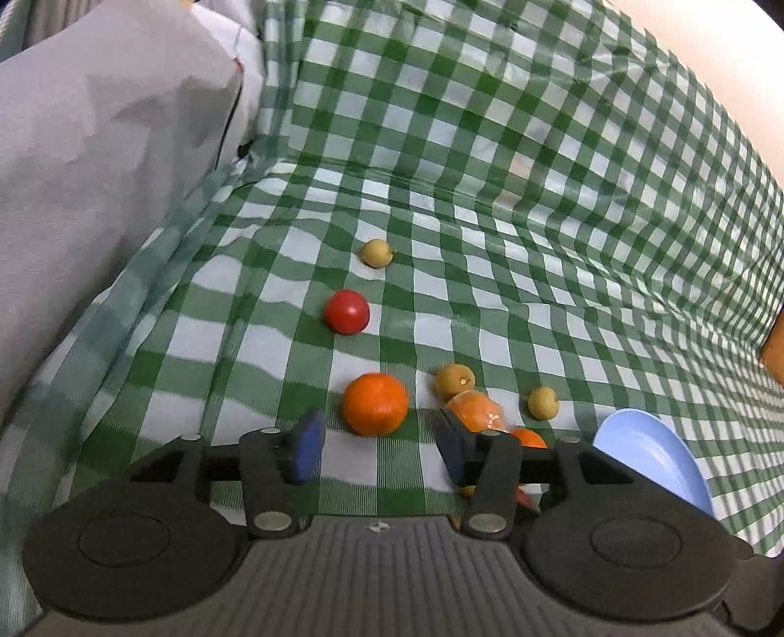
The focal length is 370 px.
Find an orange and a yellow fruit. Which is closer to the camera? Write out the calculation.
Orange: at (375, 403), depth ≈ 19.5 cm
Yellow fruit: at (376, 253), depth ≈ 30.7 cm
Comparison: 19.5 < 30.7
Closer: orange
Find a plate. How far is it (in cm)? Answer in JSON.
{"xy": [651, 456], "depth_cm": 25.7}
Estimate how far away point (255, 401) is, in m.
0.192
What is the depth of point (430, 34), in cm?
33.1
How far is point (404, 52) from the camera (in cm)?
34.4
